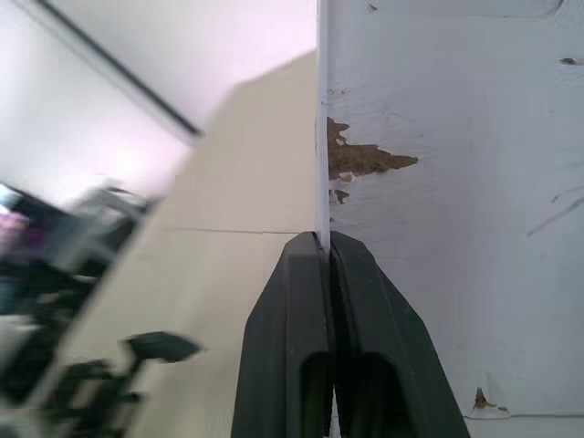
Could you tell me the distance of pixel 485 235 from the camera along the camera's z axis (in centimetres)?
11.9

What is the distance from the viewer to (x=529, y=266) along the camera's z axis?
0.375ft

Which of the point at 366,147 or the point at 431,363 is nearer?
the point at 431,363

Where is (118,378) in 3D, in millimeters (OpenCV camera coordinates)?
(-122, 115, 256)

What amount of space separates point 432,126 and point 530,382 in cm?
8.8

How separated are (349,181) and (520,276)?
6.2 centimetres

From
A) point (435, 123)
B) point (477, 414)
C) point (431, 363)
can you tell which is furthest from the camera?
point (435, 123)

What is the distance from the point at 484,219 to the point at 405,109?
49 millimetres

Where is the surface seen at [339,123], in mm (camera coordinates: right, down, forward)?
(19, -34, 128)

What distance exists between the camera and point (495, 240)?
118mm

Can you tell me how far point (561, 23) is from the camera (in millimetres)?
155

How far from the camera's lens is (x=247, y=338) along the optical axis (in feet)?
0.208

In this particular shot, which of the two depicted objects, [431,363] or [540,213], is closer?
[431,363]

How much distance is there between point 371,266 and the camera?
0.074 meters

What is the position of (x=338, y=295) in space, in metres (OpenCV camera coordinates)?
(0.010, 0.015, 0.071)

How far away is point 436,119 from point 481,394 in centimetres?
9.3

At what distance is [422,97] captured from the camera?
13.7 centimetres

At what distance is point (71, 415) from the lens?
0.777ft

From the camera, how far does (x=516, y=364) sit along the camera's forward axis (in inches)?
4.06

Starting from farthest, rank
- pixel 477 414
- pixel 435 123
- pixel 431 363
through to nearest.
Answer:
pixel 435 123 > pixel 477 414 > pixel 431 363

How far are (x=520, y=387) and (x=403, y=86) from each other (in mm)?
108

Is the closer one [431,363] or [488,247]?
[431,363]
